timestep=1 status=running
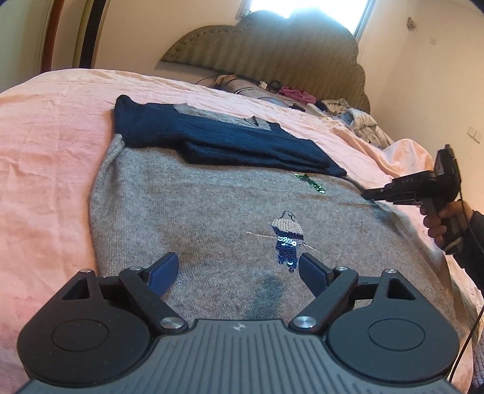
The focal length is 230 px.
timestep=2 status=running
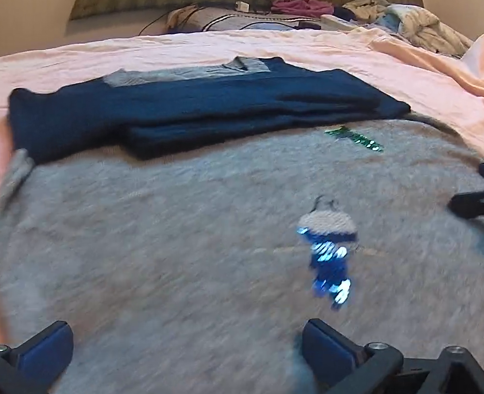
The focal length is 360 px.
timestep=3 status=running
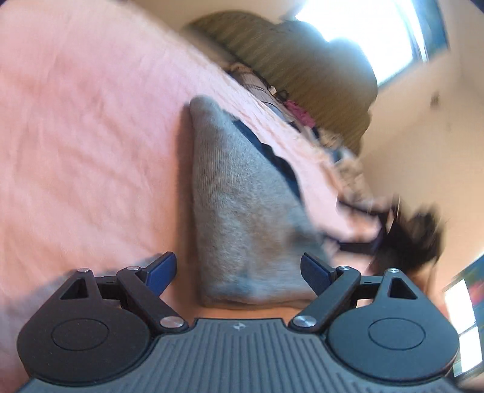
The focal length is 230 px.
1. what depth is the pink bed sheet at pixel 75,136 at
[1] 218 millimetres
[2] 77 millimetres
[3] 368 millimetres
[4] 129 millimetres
4
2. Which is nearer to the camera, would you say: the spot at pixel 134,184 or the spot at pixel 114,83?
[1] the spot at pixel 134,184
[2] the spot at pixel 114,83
1
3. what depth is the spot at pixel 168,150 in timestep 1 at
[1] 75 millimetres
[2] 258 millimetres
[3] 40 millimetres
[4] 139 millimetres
2
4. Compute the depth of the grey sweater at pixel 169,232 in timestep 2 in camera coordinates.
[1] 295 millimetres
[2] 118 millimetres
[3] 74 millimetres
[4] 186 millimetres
4
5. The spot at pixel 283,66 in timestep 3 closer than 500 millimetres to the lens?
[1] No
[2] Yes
1
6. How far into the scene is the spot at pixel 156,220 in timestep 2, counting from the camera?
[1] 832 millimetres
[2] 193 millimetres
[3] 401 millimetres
2
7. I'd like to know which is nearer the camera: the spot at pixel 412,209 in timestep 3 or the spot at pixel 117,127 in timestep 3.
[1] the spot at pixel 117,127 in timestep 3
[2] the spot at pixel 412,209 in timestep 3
1
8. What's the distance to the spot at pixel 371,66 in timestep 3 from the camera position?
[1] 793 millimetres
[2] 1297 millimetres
2
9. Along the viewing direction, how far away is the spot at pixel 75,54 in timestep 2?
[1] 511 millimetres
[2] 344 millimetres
1
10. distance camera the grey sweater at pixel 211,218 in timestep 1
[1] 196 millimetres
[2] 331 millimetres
1
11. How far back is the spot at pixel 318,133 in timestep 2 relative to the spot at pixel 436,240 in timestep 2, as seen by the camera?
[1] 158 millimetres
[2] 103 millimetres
2
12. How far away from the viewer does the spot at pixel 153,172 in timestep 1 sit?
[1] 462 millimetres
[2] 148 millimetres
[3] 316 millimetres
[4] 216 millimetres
4
